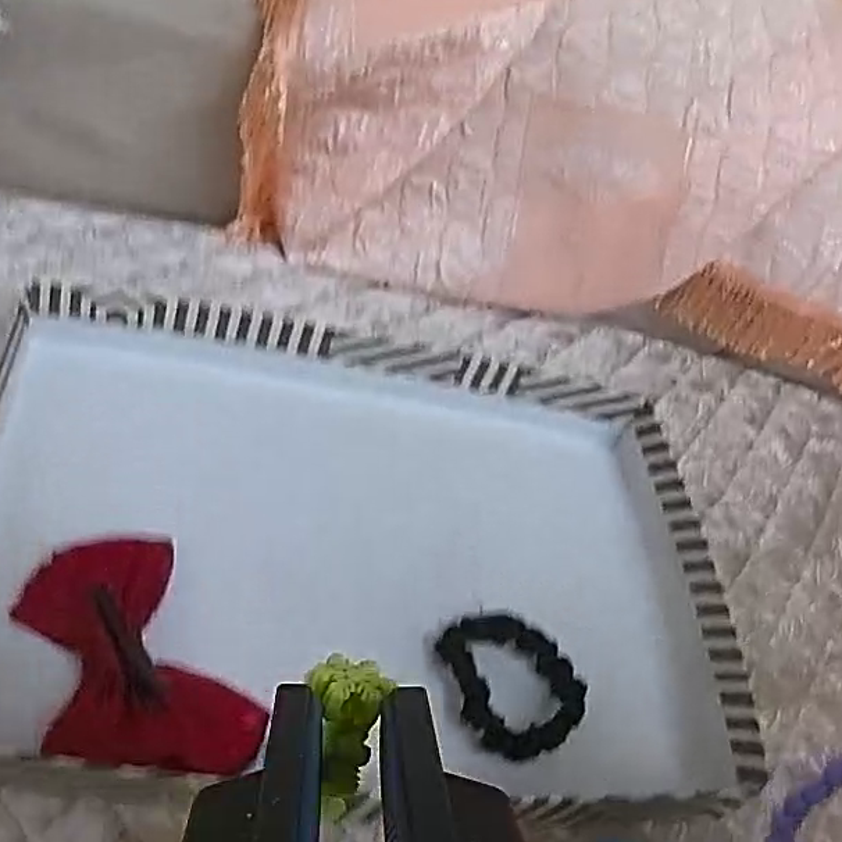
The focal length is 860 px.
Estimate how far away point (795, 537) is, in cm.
48.3
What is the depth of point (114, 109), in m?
0.480
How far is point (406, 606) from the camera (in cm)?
36.3
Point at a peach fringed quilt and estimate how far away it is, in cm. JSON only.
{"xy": [744, 20], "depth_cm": 42.9}
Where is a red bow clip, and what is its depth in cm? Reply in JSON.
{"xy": [95, 596], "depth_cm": 30.5}
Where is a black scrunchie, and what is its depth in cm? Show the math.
Pixel: (489, 628)
Edge pixels: (464, 618), (556, 747)
Size in pixels = √((556 - 464)² + (747 - 618)²) = 158 px
Physical size ≈ 6.6 cm
Depth = focal length · physical size / size in pixels = 860 · 6.6 / 158 = 35.9 cm
